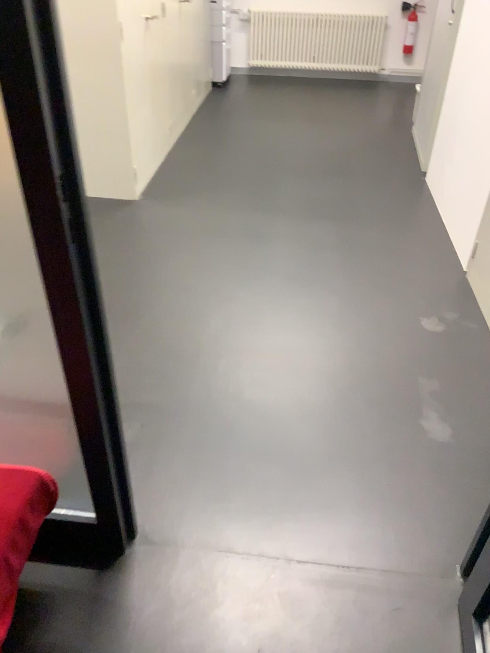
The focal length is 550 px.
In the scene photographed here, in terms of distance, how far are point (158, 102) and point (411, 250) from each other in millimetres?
2220

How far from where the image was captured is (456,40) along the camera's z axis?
3.07m

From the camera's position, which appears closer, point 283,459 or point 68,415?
point 68,415

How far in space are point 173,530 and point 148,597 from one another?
0.20m

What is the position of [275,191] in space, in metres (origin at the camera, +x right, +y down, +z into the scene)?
(0.21, -0.84, 3.59)

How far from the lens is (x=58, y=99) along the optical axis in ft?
2.82

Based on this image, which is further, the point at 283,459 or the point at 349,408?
the point at 349,408

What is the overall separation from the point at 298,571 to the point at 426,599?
0.33m

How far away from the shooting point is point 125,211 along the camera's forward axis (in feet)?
10.9

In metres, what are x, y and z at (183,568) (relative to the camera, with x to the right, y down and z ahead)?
(-0.16, 0.67, 1.46)

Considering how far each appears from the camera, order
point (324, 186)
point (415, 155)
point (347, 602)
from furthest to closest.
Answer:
point (415, 155)
point (324, 186)
point (347, 602)

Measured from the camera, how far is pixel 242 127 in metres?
4.72

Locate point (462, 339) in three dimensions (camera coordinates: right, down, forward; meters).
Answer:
(0.93, 0.08, 2.34)

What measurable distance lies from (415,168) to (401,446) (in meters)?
2.74

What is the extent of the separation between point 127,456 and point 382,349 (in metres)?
1.13

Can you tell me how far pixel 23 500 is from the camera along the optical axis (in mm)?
1263

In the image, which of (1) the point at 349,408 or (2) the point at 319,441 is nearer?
(2) the point at 319,441

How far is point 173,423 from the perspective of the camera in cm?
190

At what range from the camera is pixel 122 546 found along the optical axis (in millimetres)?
1497

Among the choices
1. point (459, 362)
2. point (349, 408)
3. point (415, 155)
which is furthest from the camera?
point (415, 155)

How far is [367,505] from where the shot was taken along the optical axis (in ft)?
5.39

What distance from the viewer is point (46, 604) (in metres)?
1.38

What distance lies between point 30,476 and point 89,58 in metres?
2.53
